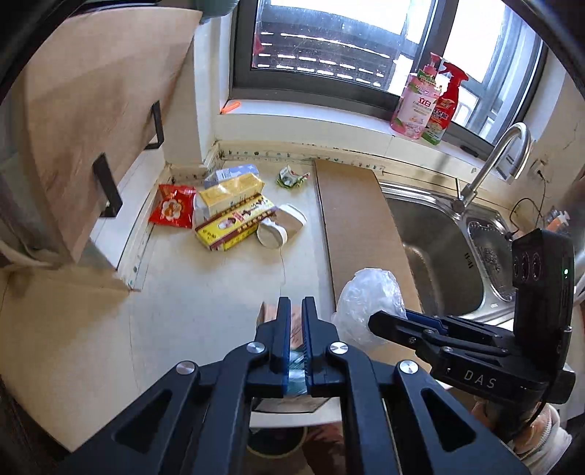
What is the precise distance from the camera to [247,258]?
1.215 feet

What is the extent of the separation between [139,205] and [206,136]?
0.20 m

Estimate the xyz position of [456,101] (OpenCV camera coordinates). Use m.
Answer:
(0.467, -0.413, 0.414)

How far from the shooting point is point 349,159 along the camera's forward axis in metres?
0.55

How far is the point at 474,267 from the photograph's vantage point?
18.71 inches

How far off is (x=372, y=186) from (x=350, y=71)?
1.183 ft

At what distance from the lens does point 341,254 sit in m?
0.39

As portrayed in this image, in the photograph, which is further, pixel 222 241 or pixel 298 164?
pixel 298 164

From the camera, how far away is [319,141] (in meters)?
0.52

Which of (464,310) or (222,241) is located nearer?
(222,241)

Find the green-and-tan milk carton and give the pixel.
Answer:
[297, 360]

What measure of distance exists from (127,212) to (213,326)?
0.23 meters

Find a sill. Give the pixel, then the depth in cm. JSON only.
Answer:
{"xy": [359, 125], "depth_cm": 50.1}

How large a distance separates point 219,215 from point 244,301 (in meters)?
0.15

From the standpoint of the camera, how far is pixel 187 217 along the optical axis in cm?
37.8

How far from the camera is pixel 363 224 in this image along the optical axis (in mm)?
443

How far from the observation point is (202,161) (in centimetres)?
42.5

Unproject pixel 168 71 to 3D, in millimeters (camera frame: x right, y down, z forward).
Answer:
(-179, -252, 215)
